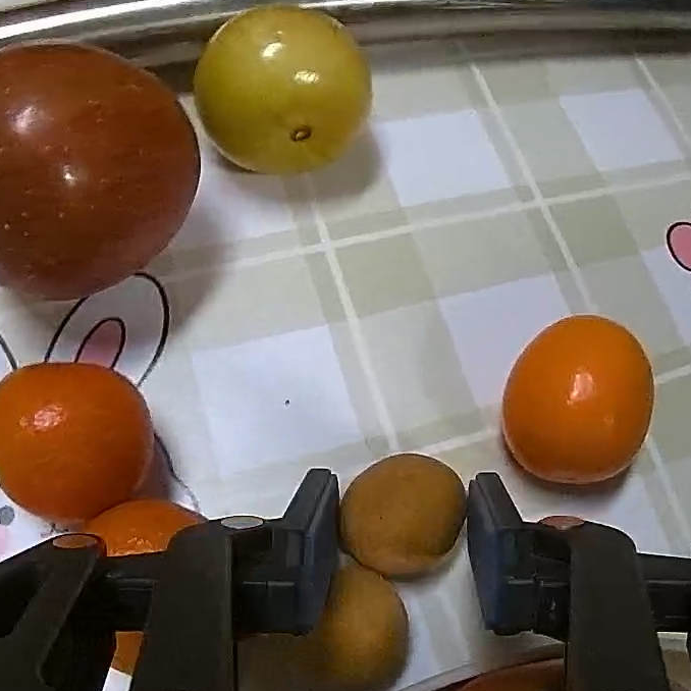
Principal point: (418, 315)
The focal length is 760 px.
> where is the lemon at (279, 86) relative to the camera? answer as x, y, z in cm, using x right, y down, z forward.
(-2.9, -5.5, 18.2)
